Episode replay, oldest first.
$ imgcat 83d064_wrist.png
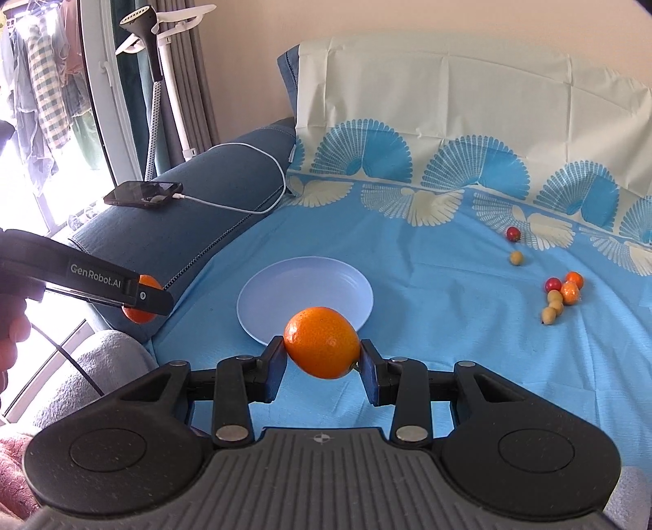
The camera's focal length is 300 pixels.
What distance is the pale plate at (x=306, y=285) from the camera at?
About 48.6 centimetres
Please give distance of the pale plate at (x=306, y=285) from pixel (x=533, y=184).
About 55.1 centimetres
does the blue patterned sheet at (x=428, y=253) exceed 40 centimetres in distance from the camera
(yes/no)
Yes
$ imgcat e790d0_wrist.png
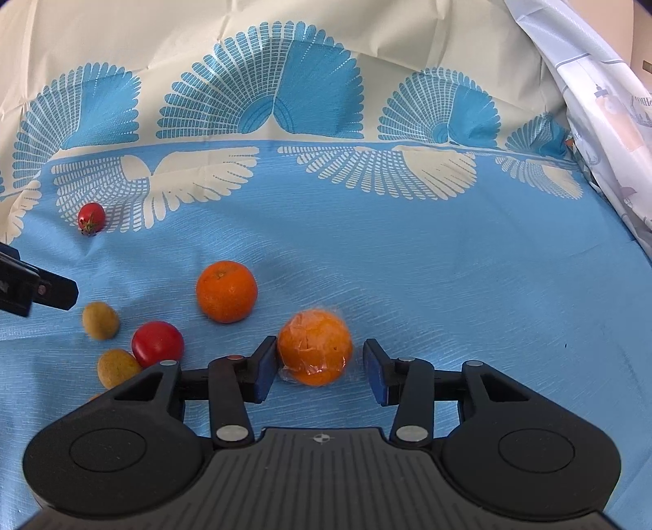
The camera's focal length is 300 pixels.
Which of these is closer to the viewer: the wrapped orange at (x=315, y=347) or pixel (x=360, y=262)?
The wrapped orange at (x=315, y=347)
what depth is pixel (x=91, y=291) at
About 18.1 centimetres
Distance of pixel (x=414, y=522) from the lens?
About 3.4 centimetres
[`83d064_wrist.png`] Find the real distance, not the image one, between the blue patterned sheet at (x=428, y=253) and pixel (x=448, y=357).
About 23.5 centimetres
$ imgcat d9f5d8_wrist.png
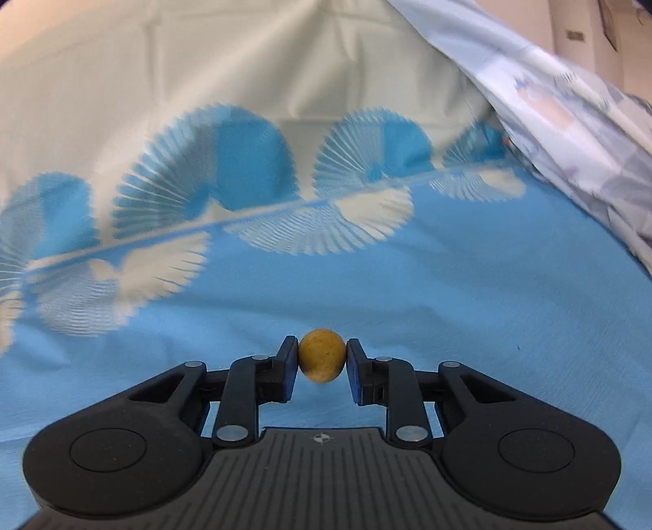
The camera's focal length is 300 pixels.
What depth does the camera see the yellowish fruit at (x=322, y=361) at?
About 12.2 centimetres
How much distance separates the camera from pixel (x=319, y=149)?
About 45.4 centimetres
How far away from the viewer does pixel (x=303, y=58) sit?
About 38.8 centimetres
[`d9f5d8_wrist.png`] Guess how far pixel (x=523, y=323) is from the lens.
About 21.7 centimetres
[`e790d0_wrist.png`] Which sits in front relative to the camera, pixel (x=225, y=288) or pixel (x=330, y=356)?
Pixel (x=330, y=356)
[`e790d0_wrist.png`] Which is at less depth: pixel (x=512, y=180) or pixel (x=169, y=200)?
Pixel (x=169, y=200)
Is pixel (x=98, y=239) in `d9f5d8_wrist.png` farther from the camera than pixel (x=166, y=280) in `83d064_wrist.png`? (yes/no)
No
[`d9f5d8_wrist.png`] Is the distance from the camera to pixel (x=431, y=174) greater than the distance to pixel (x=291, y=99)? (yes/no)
Yes
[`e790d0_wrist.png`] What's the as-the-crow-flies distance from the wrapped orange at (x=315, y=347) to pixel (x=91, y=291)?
About 18.1 centimetres
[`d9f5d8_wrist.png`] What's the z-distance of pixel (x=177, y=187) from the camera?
About 35.1 centimetres
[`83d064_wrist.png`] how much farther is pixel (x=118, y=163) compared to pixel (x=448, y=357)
About 63.1 centimetres
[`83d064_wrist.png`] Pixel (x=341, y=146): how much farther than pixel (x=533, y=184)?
About 19.3 centimetres
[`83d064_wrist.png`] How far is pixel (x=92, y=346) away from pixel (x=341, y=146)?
About 70.1 centimetres
